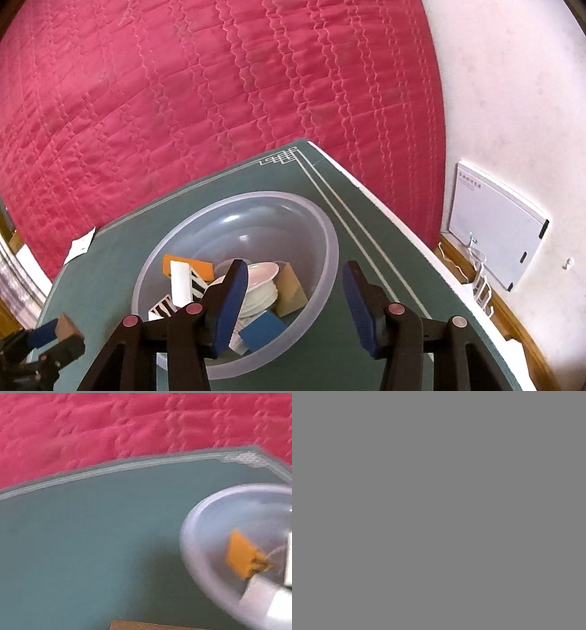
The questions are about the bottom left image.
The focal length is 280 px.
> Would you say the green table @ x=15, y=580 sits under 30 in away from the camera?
Yes.
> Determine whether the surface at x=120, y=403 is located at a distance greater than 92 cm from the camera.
No.
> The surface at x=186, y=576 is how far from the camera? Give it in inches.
About 9.8 in.
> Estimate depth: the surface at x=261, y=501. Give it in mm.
About 315 mm.
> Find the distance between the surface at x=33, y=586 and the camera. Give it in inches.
About 9.9 in.
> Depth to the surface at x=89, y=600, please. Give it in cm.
About 23.1 cm.
